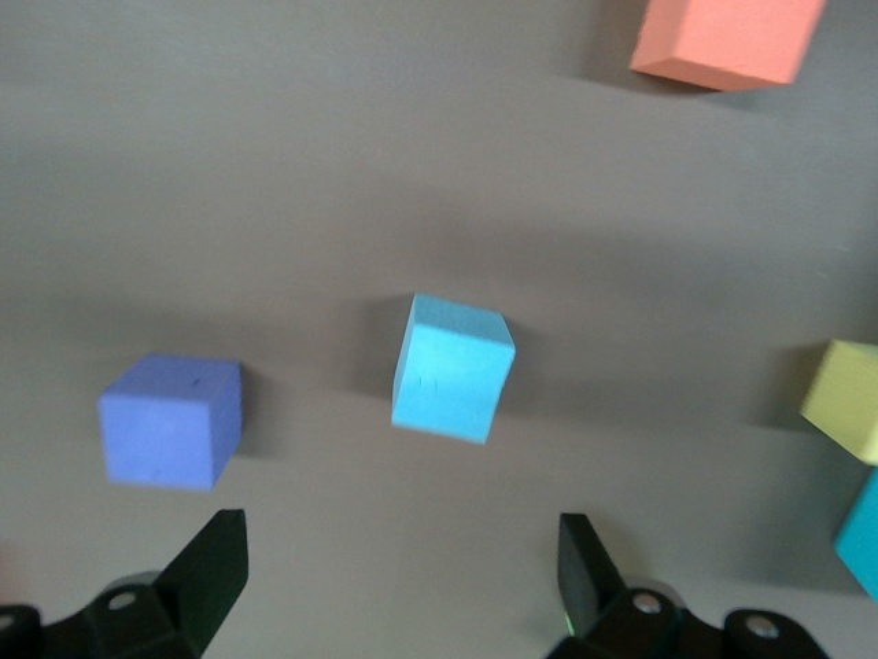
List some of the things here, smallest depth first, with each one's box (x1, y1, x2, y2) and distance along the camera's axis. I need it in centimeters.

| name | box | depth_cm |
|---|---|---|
| orange cube | [631, 0, 826, 91] | 24.3 |
| light blue cube | [392, 294, 516, 443] | 29.7 |
| light blue cube | [99, 354, 243, 490] | 30.7 |
| yellow cube | [801, 340, 878, 465] | 34.9 |

